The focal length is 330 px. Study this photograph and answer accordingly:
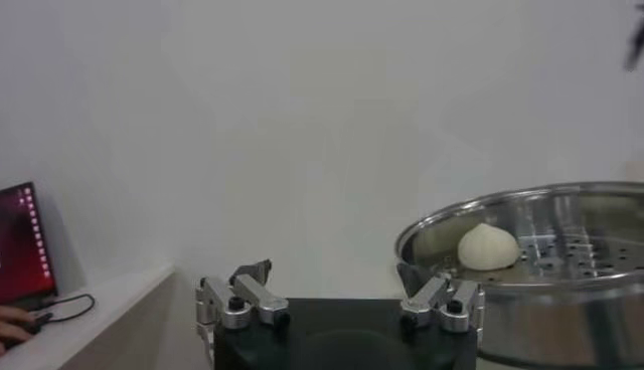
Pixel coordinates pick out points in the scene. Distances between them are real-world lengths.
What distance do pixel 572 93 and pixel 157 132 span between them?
84.0cm

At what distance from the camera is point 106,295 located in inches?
24.49

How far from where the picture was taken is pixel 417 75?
2.155ft

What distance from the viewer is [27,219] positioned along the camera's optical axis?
686 millimetres

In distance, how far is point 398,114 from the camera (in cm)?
67.0

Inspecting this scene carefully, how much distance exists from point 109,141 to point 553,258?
810mm

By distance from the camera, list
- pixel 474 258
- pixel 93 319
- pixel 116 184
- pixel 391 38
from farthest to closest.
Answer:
pixel 116 184 → pixel 391 38 → pixel 93 319 → pixel 474 258

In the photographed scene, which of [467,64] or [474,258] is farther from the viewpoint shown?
[467,64]

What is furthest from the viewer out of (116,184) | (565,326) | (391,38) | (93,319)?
(116,184)

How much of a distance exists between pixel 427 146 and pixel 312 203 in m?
0.263

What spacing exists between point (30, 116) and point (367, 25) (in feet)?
2.353

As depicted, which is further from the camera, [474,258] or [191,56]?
[191,56]

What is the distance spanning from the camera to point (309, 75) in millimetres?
663

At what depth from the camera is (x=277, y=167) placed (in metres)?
0.689

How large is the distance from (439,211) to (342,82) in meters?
0.327

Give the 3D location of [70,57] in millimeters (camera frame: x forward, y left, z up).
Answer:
(670, 511, 270)

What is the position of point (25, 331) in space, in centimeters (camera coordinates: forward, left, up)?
(50.4, 45.3, -21.5)

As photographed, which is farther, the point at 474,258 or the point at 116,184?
the point at 116,184

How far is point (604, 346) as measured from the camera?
239 millimetres

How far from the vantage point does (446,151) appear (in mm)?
679

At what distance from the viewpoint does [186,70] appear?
0.667 m

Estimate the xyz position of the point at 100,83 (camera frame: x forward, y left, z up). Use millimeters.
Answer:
(674, 455, 218)

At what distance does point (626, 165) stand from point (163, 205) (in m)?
0.961
